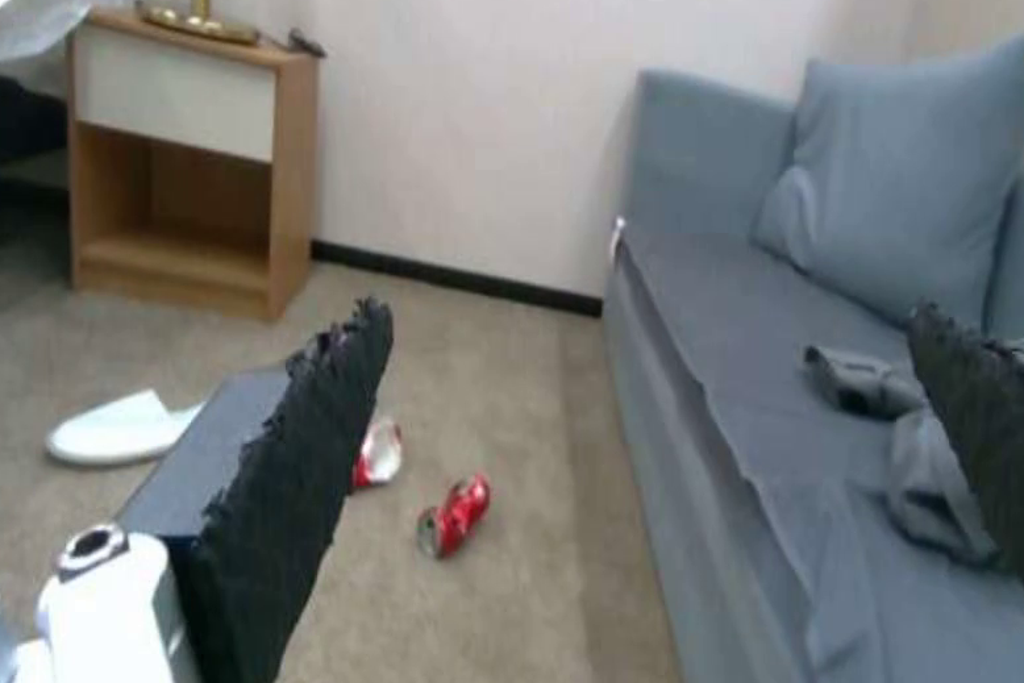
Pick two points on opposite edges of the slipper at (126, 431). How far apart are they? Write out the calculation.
True span ≈ 9.1 cm
Endpoints: (115, 402), (137, 461)
Apparent span = √((137 - 115)² + (461 - 402)²) = 63 px
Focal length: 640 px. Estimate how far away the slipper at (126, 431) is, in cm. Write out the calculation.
Distance from the camera = focal length · true span / apparent span = 640 · 9.1 / 63 = 92.4 cm
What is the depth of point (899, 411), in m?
0.854
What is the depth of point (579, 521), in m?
1.097
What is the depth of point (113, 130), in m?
1.358
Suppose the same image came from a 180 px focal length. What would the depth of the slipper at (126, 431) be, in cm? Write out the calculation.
Distance from the camera = focal length · true span / apparent span = 180 · 9.1 / 63 = 26.0 cm
